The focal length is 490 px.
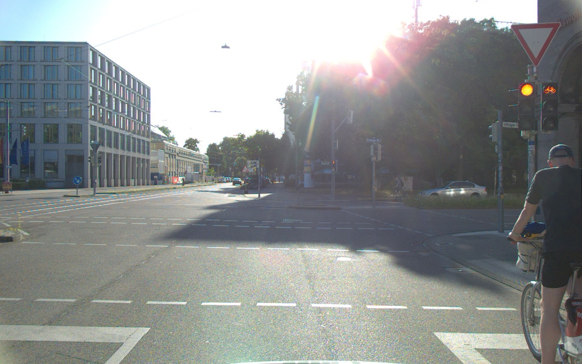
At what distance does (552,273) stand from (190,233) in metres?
11.6

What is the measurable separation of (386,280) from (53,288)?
4.97m

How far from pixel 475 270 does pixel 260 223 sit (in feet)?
31.0

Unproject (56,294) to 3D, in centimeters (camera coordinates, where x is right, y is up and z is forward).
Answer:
(-320, -147, 655)

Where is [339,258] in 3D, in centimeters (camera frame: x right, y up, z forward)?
(91, -158, 1021)

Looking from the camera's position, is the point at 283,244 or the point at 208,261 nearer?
the point at 208,261

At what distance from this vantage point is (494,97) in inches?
1718

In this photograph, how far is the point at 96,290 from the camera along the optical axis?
6.70 metres

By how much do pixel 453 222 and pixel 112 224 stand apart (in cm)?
1212

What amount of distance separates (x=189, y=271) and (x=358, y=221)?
1088 cm

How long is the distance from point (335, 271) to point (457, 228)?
29.8ft

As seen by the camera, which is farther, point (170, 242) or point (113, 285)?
point (170, 242)

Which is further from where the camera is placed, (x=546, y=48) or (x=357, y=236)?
(x=357, y=236)

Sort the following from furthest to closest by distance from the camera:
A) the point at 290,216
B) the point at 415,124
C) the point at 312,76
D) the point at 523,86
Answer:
the point at 312,76 → the point at 415,124 → the point at 290,216 → the point at 523,86

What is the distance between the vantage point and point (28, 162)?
245 ft

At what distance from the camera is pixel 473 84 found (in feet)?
141

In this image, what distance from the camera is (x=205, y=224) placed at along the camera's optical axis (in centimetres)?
1647

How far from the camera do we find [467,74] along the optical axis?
4157cm

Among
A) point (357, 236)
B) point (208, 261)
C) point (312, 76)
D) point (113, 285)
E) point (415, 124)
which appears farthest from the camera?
point (312, 76)

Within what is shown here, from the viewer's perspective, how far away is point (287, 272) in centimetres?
840

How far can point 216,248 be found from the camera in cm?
1106

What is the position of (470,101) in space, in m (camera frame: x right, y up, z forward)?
(15.39, 6.49, 43.05)

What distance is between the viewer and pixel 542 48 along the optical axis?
860cm
